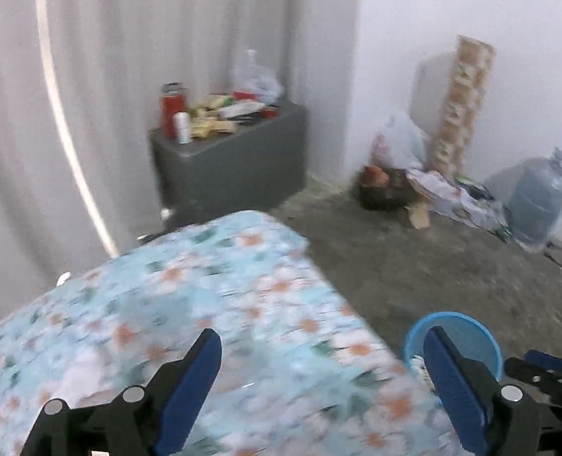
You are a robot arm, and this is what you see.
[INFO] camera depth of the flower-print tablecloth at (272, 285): 43.7 centimetres
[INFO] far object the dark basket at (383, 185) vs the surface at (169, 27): the dark basket at (383, 185)
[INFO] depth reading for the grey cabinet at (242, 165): 112.0 centimetres
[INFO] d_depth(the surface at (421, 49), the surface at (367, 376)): 100.3 centimetres
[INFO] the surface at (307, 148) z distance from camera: 152.2 centimetres
